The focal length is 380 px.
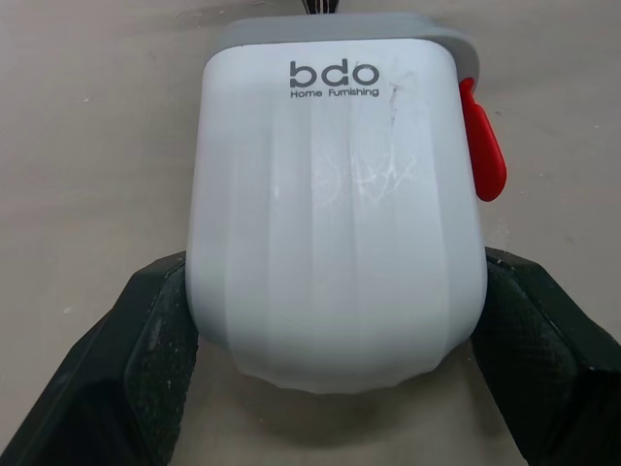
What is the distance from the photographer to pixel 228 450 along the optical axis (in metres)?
0.084

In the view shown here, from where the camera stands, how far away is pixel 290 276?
0.069 meters

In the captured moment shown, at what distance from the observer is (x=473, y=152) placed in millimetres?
95

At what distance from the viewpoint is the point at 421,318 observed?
67mm

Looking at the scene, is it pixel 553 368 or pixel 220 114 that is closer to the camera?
pixel 553 368

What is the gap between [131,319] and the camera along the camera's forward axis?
6.2 cm

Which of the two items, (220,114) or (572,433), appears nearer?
(572,433)

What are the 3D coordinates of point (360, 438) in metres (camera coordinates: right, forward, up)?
(0.011, 0.086, -0.047)

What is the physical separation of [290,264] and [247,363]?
20 millimetres

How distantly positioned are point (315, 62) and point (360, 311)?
0.054 m

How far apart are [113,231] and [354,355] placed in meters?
0.084

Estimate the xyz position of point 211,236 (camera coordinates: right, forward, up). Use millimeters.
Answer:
(-19, 75, -1)

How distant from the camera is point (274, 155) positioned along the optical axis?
7.7 centimetres

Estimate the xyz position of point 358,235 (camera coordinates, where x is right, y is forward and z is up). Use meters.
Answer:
(0.009, 0.070, -0.001)

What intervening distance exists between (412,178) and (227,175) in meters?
0.038

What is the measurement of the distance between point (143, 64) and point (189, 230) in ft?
0.321

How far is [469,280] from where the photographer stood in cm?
7.1

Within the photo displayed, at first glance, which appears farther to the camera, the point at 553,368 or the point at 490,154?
the point at 490,154

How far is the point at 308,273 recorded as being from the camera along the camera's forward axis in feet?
0.228

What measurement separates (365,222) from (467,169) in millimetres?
28

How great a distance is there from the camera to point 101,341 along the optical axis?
59 millimetres
